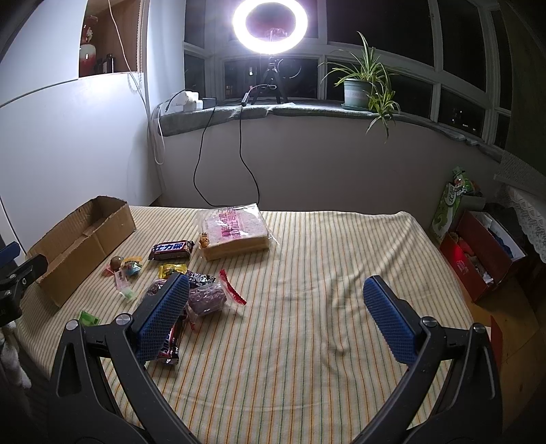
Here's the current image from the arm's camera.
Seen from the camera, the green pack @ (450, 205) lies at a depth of 0.608 m.
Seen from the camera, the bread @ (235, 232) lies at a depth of 0.322 m.
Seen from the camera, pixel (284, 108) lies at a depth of 0.594 m.
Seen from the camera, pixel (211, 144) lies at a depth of 0.664 m.
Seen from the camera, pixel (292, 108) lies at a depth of 0.592 m.
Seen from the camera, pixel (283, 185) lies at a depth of 0.731 m.
